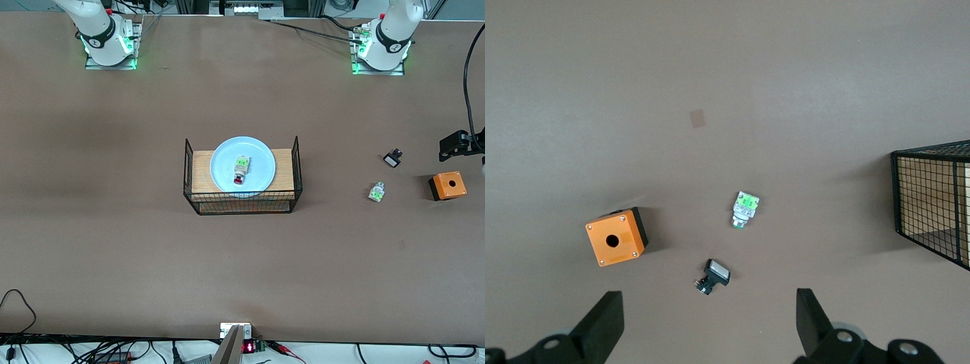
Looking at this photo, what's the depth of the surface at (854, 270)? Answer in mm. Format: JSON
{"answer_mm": 571}
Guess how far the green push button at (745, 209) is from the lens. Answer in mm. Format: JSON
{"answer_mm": 520}
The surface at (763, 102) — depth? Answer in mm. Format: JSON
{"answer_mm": 518}
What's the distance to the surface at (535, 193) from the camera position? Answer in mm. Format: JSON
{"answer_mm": 536}
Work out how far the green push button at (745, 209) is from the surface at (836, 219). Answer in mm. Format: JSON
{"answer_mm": 179}
